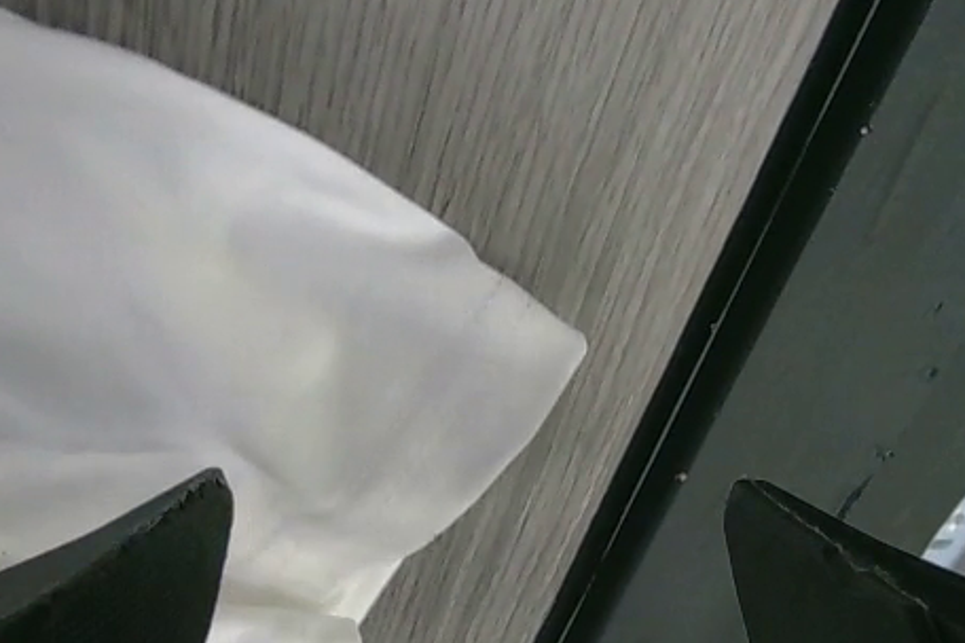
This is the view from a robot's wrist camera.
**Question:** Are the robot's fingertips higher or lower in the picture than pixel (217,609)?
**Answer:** higher

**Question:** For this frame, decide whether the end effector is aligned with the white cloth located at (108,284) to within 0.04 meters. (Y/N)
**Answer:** N

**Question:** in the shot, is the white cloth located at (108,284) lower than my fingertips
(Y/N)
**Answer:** N

